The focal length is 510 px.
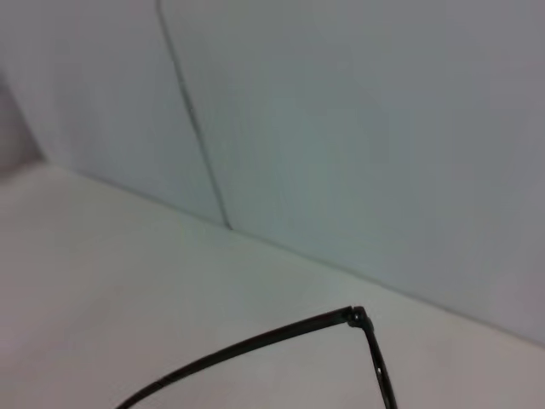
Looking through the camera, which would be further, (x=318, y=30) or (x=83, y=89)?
(x=83, y=89)

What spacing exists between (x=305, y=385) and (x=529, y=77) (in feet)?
0.907

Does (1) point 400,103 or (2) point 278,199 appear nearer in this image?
(1) point 400,103

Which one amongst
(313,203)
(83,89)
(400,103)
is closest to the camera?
(400,103)

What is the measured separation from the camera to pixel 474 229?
376mm

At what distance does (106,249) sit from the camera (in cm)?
63.1

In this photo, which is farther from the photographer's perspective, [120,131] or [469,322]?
[120,131]

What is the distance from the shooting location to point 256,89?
0.443 metres

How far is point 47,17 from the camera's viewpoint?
609 mm

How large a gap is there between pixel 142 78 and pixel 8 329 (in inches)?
11.76

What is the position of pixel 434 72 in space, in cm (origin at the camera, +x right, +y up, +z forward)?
(9.7, 8.3, 32.3)

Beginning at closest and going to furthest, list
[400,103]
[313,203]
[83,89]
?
[400,103] → [313,203] → [83,89]

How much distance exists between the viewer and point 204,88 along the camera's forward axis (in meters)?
0.491

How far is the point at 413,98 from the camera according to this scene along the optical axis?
0.345 meters

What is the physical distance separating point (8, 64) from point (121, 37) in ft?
0.982

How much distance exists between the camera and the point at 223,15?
16.52 inches

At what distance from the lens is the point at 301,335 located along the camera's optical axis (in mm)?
459

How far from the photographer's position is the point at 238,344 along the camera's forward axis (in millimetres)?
463

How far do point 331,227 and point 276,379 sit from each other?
14.5 centimetres

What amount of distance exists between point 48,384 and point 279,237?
257 mm

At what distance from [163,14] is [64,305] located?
0.319 meters

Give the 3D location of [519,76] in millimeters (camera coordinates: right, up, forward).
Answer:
(135, 72, 291)

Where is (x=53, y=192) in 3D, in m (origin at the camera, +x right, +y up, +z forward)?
(-0.341, 0.021, 0.788)
